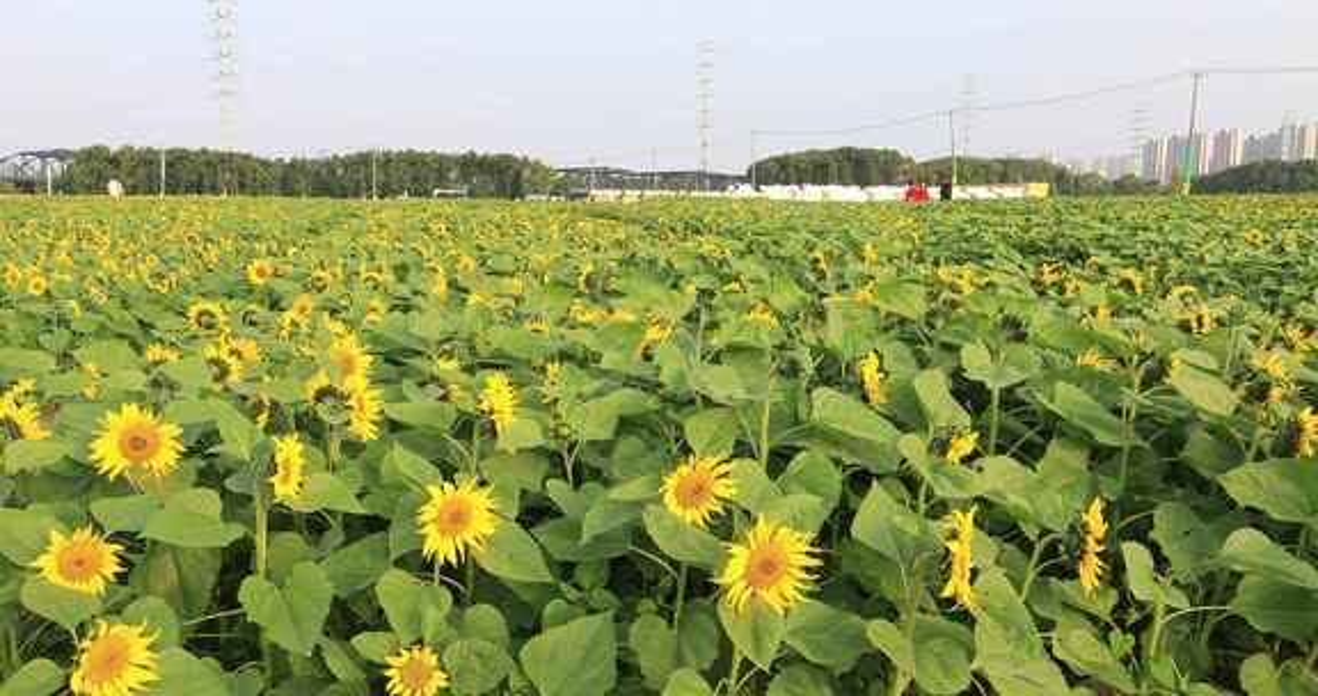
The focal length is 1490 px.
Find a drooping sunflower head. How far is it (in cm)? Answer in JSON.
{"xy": [769, 568], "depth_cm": 245.6}
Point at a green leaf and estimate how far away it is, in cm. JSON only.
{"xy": [193, 520], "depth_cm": 258.4}
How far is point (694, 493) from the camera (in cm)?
263.0
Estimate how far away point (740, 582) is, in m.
2.45
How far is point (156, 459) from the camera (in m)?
2.80
